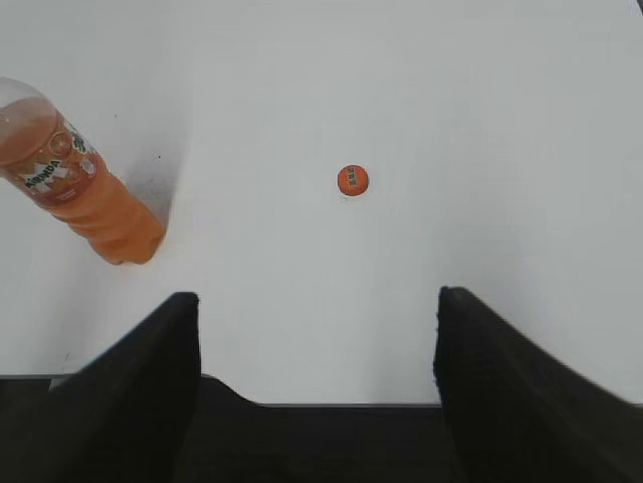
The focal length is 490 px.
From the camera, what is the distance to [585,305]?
15.00 inches

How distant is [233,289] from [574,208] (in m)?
0.299

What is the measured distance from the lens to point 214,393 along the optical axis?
39.4cm

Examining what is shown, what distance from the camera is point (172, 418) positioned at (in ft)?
0.328

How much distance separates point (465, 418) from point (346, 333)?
0.305 m

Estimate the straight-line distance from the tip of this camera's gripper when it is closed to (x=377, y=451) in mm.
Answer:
277

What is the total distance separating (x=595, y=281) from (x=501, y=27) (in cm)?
29.1

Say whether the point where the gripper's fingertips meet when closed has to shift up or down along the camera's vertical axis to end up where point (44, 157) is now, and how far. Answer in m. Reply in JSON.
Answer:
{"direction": "up", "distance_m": 0.071}

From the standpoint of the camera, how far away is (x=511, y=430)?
78 millimetres

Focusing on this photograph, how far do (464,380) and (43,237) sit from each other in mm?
498

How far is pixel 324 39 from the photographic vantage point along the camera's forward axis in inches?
22.25

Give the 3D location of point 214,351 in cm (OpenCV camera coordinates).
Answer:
(-9.1, 10.7, 41.2)

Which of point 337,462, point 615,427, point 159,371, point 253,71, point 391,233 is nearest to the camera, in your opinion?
point 615,427

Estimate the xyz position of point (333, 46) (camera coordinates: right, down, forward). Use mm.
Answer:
(10, -199, 558)

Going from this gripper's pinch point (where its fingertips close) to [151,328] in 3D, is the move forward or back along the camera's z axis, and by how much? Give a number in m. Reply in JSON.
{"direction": "back", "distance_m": 0.024}

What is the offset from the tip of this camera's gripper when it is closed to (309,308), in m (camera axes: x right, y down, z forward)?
(-0.011, 0.046, 0.295)

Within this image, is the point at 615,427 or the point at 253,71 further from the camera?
the point at 253,71

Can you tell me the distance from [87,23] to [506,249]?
586mm

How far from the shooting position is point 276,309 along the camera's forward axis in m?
0.420

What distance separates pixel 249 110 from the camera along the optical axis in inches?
20.96

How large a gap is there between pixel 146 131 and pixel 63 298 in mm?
194

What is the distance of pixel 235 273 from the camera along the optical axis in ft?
1.453

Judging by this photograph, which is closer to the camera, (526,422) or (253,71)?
(526,422)

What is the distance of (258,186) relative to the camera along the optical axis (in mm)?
484

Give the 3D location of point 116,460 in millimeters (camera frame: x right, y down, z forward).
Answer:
(-31, 35, 74)

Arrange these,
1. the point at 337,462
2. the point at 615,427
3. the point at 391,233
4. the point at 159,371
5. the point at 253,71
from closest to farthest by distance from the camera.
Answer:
the point at 615,427
the point at 159,371
the point at 337,462
the point at 391,233
the point at 253,71
